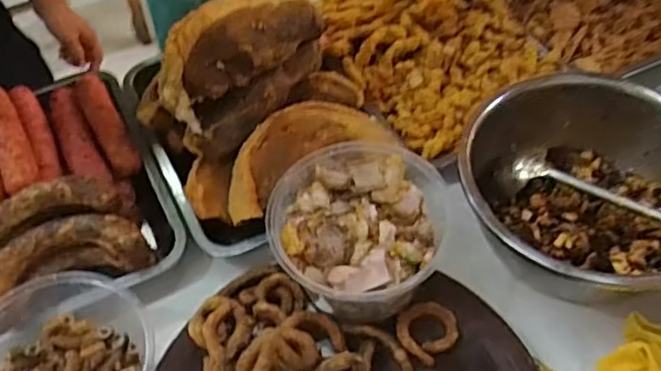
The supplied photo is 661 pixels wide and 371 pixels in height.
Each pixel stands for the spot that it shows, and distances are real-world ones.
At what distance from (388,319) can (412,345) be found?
0.118ft

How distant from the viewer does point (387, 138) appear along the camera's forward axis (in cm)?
72.9

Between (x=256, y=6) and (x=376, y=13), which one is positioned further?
(x=376, y=13)

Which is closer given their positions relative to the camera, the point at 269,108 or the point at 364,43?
the point at 269,108

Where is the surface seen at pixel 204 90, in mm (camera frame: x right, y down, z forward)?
(-140, -106, 709)

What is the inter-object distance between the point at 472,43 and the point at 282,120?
29.6 cm

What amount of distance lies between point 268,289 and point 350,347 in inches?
4.07

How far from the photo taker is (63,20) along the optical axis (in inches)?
38.49

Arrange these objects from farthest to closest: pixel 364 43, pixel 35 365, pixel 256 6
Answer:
pixel 364 43
pixel 256 6
pixel 35 365

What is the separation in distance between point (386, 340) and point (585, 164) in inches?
13.71

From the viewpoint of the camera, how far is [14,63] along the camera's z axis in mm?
1001

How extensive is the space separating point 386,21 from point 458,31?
0.318 feet

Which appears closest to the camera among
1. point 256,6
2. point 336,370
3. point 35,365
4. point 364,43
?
point 336,370

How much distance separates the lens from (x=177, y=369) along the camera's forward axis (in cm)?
60.1

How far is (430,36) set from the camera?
82.1 cm

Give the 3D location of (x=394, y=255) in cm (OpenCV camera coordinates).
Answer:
(5.8, 6.4, 56.9)

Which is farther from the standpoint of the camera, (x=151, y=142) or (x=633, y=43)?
(x=633, y=43)

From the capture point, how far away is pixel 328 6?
0.880m

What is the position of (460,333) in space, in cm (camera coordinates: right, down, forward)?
(12.5, 14.1, 60.0)

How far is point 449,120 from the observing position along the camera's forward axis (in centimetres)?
75.2

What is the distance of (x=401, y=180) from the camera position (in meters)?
0.618

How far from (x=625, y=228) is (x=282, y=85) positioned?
417mm

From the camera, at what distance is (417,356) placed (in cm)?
58.2
